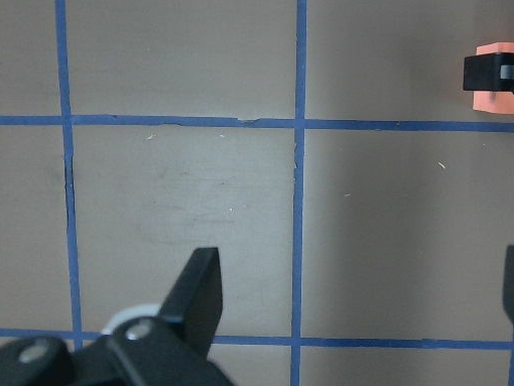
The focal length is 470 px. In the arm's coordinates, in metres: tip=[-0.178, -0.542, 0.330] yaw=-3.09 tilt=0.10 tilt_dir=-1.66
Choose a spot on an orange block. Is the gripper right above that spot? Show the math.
Orange block: pixel (497, 103)
Where the gripper would land: (342, 146)
Error right in the image ≈ 0.134 m
Error up in the image ≈ 0.043 m
Image right, in the arm's axes = (cos(yaw), sin(yaw)) = (cos(-3.09), sin(-3.09)) = (-0.999, -0.052)
Image up, in the arm's axes = (-sin(yaw), cos(yaw)) = (0.052, -0.999)
Move = error right × image right + error up × image up = 0.134 × (-0.999, -0.052) + 0.043 × (0.052, -0.999) = (-0.132, -0.050) m
Goal = tip + move = (-0.178, -0.542) + (-0.132, -0.050) = (-0.310, -0.592) m
Distance to move = √((-0.132)² + (-0.050)²) = 0.141 m
Lined up (within 0.02 m)? 0.141 ≥ 0.02, so no
